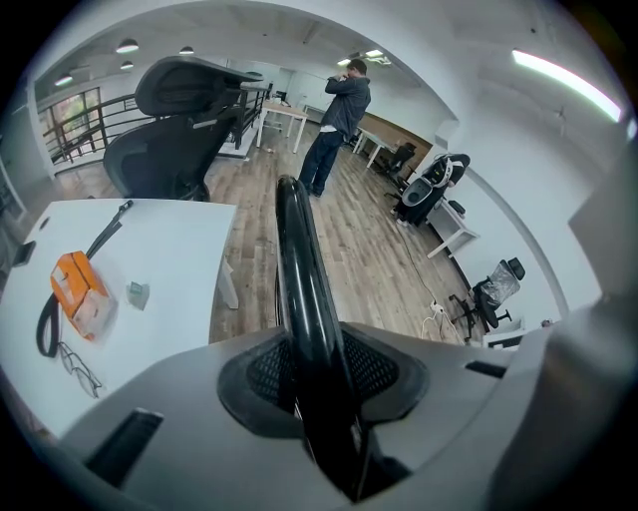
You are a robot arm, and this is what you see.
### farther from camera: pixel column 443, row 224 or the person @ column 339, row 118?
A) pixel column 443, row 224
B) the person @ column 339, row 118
A)

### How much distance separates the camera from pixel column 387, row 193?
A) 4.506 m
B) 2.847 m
B)

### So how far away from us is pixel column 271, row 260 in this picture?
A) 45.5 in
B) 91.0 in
A)

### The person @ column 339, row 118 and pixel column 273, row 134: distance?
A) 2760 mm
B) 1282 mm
A)

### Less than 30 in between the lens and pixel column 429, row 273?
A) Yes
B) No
B)

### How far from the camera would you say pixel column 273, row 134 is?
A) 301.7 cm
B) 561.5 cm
A)

